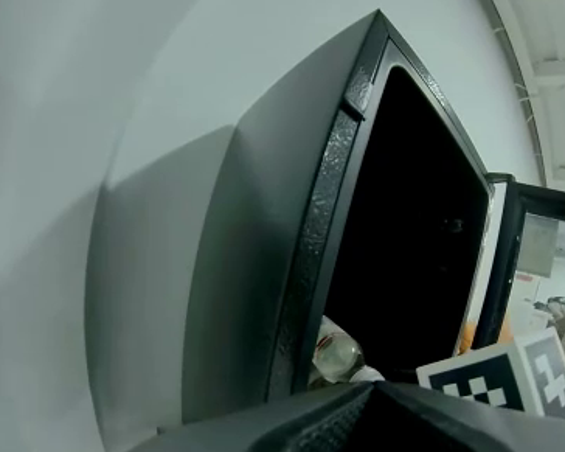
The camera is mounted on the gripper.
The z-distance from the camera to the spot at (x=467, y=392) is 0.076m.
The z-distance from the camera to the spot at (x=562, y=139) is 1.453m.
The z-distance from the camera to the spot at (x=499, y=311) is 0.253m.
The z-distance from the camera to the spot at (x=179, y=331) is 0.451m.
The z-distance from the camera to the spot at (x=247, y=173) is 0.293m.
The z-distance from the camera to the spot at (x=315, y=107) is 0.182m.
